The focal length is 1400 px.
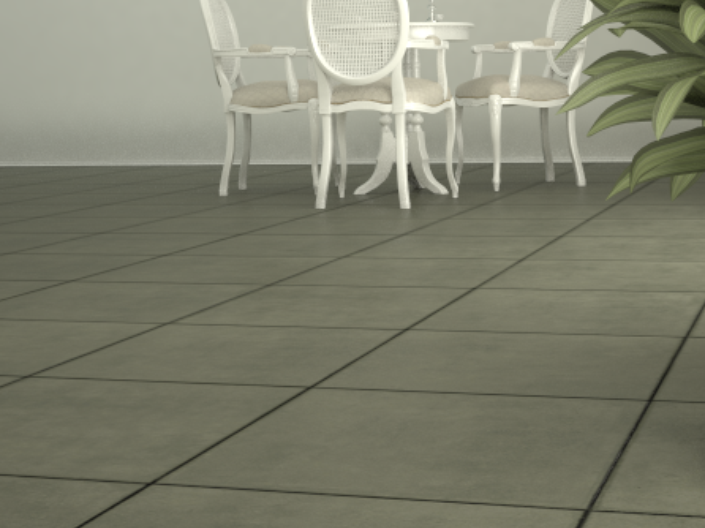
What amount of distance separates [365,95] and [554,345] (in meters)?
3.32

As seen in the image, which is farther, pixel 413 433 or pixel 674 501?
pixel 413 433

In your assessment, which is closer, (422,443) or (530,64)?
(422,443)

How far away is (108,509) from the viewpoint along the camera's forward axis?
6.37 ft

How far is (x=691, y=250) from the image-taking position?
437 centimetres

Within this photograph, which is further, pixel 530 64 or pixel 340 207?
pixel 530 64

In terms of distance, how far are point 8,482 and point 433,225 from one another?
3.40 metres

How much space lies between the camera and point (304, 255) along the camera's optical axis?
4.58 metres

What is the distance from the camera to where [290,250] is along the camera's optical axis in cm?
471

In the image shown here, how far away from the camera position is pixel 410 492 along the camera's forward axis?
1.96 meters

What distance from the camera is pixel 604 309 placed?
3.35 meters

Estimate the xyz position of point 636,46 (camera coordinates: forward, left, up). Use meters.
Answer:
(8.77, -1.81, 1.37)

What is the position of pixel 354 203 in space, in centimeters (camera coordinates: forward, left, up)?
(644, -1, 28)

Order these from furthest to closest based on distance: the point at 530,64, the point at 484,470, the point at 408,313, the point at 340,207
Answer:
the point at 530,64 > the point at 340,207 > the point at 408,313 > the point at 484,470

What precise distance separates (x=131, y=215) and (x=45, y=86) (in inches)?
173

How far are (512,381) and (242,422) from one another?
0.52 meters

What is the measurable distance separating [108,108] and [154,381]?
758 cm

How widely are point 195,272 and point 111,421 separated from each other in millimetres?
1829

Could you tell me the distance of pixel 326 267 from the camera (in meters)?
4.25

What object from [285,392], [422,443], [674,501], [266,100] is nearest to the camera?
[674,501]

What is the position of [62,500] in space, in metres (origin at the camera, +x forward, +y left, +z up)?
(1.99, 0.39, -0.31)

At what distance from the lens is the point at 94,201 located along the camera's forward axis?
274 inches

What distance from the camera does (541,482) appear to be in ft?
6.48
